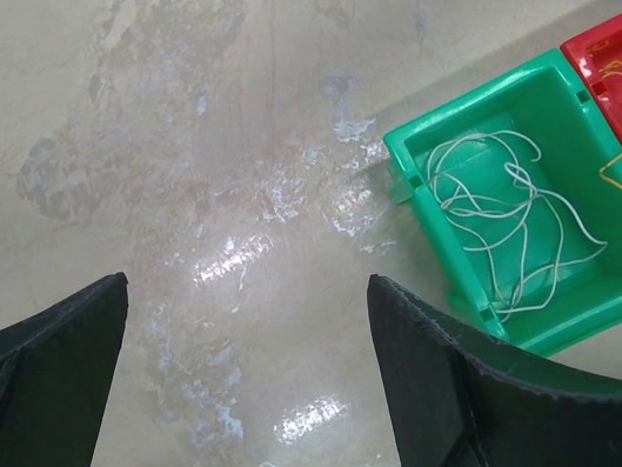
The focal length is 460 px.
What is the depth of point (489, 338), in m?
0.094
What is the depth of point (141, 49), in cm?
39.1
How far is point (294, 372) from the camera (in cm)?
35.3
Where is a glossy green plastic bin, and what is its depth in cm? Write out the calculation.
Pixel: (541, 101)
Edges: (467, 94), (589, 335)
Size in the image = sqrt((589 - 467)^2 + (335 - 94)^2) = 270 px
Actual size ≈ 17.8 cm
Depth = focal length * actual size / size in the image = 460 * 17.8 / 270 = 30.3 cm
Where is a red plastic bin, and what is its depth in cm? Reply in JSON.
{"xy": [609, 46], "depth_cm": 29.9}
